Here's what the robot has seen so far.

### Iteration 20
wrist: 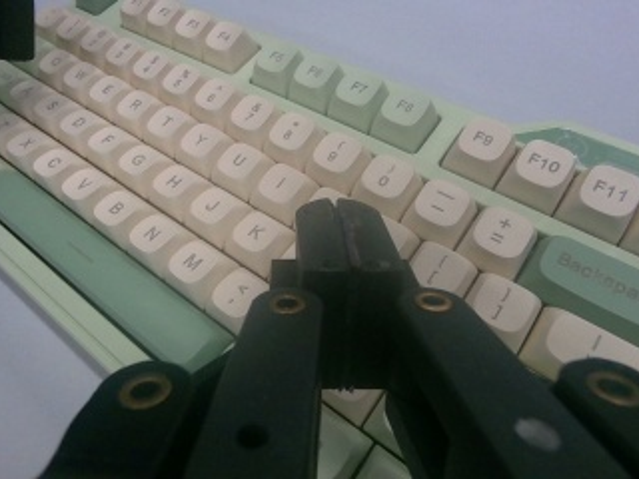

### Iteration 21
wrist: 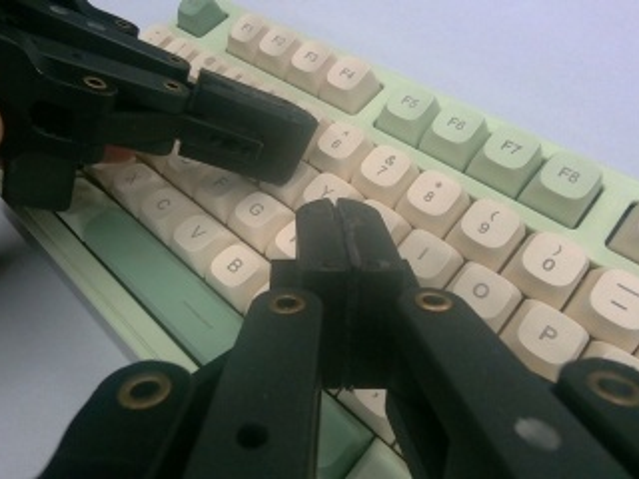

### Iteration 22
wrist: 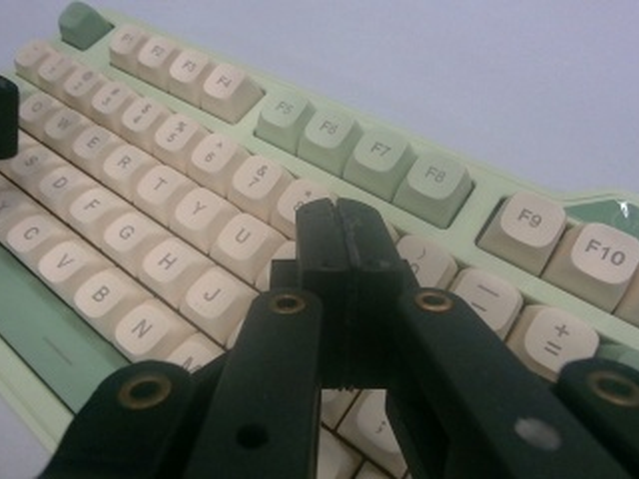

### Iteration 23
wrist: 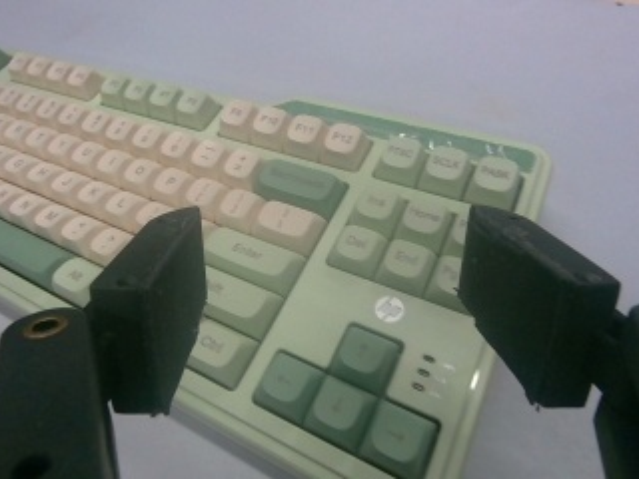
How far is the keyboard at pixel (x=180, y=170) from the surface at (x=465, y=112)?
16.1 centimetres
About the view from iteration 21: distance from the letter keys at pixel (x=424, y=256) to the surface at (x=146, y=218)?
9.3 centimetres
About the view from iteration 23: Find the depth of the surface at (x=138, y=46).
34.1 centimetres
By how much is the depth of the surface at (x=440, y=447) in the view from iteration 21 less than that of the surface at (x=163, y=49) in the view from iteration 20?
12.8 centimetres
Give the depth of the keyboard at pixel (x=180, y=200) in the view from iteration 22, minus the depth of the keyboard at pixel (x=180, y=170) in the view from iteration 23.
-6.5 centimetres
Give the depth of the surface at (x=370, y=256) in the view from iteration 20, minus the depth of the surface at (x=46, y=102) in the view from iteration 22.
-10.0 centimetres
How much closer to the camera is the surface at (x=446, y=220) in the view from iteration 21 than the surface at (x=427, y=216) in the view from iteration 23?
3.0 centimetres
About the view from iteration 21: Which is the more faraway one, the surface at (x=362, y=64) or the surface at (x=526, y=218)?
the surface at (x=362, y=64)
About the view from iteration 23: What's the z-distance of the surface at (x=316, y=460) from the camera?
13.0 centimetres
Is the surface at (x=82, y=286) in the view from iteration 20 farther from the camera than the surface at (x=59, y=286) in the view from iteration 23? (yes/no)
no
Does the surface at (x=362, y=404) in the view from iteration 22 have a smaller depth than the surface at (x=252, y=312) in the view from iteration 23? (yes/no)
yes
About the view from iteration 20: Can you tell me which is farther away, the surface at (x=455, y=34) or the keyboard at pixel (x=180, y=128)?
the surface at (x=455, y=34)
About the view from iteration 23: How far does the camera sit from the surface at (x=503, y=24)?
29.8 centimetres
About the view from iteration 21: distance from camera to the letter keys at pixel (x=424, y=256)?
12.8 centimetres
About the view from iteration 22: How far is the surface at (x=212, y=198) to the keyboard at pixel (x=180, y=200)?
1.1 centimetres
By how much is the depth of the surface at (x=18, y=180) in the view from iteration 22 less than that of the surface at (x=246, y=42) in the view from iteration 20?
2.5 centimetres
